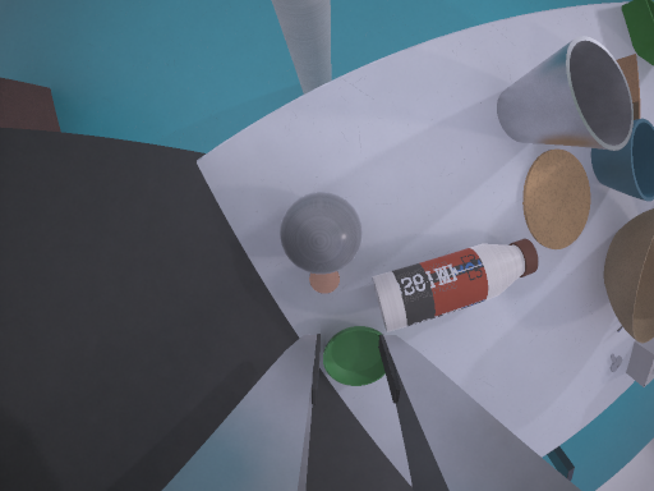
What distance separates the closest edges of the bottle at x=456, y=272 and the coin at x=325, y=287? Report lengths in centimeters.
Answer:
2.6
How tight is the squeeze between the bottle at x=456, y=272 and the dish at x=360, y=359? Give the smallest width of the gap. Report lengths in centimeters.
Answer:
0.8
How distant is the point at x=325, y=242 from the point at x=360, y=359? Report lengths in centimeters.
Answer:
13.2
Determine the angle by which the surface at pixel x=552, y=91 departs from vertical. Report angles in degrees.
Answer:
6
